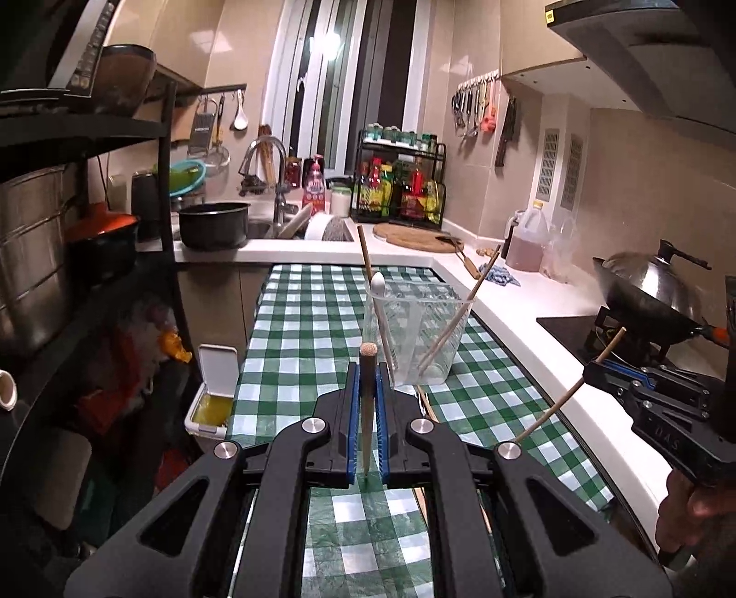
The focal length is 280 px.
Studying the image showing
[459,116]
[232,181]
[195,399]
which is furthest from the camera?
[232,181]

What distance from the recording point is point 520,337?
47.6 cm

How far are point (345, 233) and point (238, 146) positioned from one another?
2.285 ft

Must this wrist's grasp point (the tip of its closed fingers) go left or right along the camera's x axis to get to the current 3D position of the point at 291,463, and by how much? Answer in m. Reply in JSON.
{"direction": "left", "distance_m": 0.019}

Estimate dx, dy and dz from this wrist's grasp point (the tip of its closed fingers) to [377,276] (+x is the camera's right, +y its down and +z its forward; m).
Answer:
(0.011, -0.062, 0.208)

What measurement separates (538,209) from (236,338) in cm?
111.3

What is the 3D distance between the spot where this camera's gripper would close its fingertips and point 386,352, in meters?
0.247

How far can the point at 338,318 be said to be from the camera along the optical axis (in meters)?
0.573

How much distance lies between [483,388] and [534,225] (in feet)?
2.200

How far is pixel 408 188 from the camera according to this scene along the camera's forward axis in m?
1.194

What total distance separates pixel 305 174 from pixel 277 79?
567mm

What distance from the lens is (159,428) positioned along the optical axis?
1.813 feet

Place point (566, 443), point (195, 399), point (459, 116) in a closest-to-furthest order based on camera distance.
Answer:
point (566, 443), point (195, 399), point (459, 116)

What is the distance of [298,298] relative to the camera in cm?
63.1

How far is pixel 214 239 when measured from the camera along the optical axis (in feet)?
2.194

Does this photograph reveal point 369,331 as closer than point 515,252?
Yes

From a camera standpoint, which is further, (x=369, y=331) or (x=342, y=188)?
(x=342, y=188)

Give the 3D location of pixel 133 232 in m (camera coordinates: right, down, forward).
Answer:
(-0.594, -0.166, 0.514)

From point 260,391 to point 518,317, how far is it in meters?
0.516

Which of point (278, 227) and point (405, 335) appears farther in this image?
point (278, 227)

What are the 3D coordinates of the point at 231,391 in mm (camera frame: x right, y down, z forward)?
(-500, 337, 906)

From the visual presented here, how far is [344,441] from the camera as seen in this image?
0.237 ft

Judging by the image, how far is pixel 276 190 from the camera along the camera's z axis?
42.27 inches

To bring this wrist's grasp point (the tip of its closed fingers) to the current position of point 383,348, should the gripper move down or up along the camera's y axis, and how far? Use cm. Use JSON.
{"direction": "down", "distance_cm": 3.2}

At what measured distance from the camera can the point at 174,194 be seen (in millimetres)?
892

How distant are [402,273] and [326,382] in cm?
49.8

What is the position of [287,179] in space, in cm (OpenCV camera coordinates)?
(-38.1, -55.7, 120.2)
